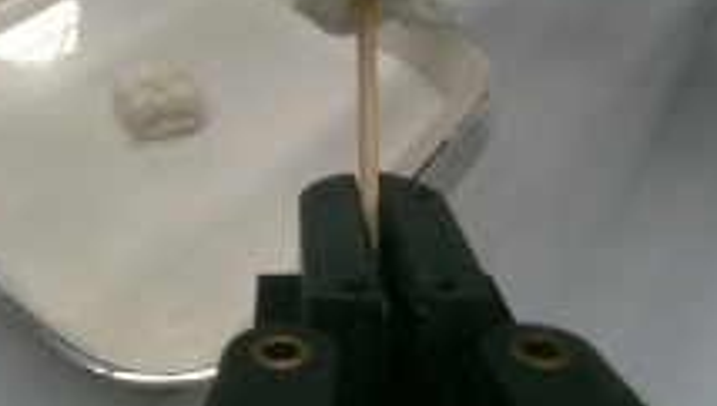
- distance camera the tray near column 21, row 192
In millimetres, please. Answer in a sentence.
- The distance between the lens and the tray near column 21, row 192 is 174 mm.
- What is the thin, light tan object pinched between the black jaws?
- It is a wooden stick.
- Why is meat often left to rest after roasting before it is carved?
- Resting helps the meat hold on to more of its juices when it is cut.
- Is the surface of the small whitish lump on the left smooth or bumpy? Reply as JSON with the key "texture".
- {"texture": "bumpy"}
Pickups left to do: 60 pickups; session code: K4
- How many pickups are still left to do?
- 60 pickups
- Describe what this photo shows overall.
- A black gripper holds a thin wooden stick upright over a shiny white tray with rounded corners. A small whitish lump lies in the tray, and another whitish mass is partly visible at the top edge. The tray rests on a plain pale grey surface.
